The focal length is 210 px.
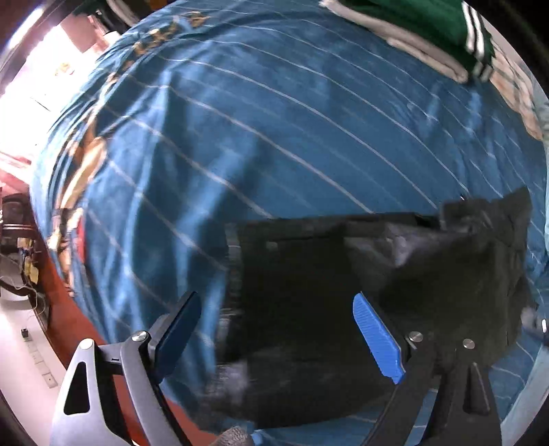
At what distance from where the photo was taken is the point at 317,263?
0.546ft

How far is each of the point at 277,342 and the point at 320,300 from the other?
0.049 meters

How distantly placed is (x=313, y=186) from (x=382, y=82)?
192mm

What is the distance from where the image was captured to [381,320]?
0.078m

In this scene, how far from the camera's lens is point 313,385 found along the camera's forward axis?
0.147 meters

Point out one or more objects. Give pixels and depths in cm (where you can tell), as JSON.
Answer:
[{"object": "blue striped bedsheet", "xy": [274, 137], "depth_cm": 19.5}, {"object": "red-brown floor strip", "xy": [69, 308]}, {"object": "large black garment", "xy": [343, 302], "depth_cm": 16.1}]

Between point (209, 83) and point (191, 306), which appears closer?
point (191, 306)

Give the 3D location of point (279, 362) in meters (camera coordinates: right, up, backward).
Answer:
(0.003, -0.103, -0.152)

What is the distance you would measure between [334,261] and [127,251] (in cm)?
20.4

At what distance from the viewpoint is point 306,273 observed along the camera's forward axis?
0.541 feet

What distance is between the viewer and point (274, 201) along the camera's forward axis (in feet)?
0.619

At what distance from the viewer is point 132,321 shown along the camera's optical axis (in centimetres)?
17.1

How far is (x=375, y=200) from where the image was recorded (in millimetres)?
183

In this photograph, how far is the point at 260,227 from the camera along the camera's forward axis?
0.169m

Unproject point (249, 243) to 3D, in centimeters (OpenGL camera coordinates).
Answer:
(-2.1, -0.5, -16.8)

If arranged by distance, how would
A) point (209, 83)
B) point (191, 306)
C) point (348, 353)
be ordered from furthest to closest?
point (209, 83) > point (348, 353) > point (191, 306)

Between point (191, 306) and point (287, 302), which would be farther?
point (287, 302)

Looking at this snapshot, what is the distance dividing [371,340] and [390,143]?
0.653 ft
